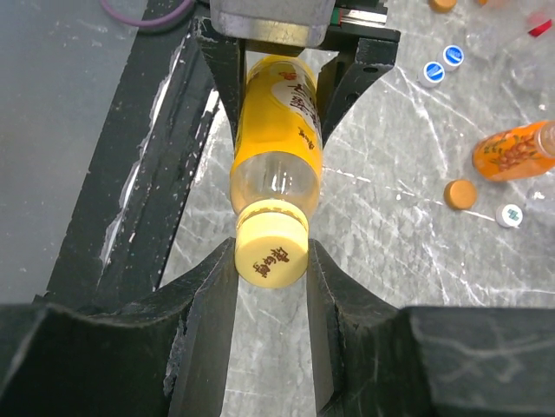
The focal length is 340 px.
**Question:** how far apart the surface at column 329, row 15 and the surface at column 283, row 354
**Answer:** Best guess: 14.8 inches.

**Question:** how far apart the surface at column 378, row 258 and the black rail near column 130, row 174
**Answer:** Best guess: 12.5 inches.

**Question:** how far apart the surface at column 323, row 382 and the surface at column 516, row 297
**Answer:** Best guess: 18.9 inches.

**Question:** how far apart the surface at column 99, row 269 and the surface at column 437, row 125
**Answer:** Best guess: 18.1 inches.

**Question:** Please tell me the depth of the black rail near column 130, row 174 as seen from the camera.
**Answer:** Around 15.7 inches.

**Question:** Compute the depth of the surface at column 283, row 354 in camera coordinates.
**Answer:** Depth: 15.9 inches.

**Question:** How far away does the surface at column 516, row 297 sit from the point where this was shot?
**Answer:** It's roughly 17.5 inches from the lens.

